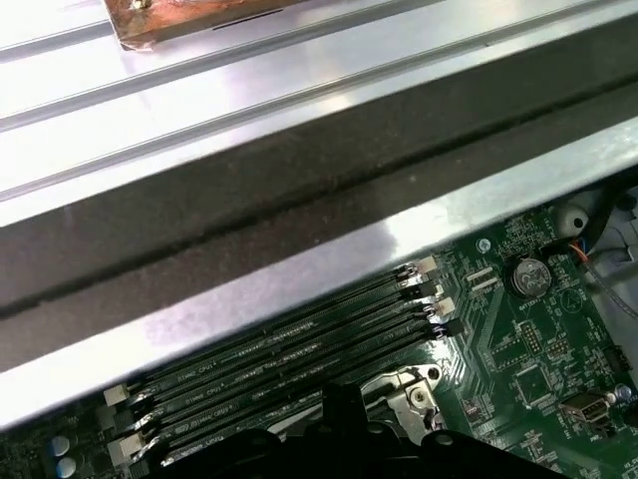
- From where the camera stands, is the spot at pixel <278, 382> or the spot at pixel <68, 184> closer?
- Going with the spot at pixel <278, 382>.
- Could you work out the distance between the spot at pixel <601, 256> and the spot at pixel <68, 184>?
- It comes to 11.9 inches.
- what's the real distance the spot at pixel <278, 382> to the spot at pixel <40, 195>
- 6.3 inches or so.
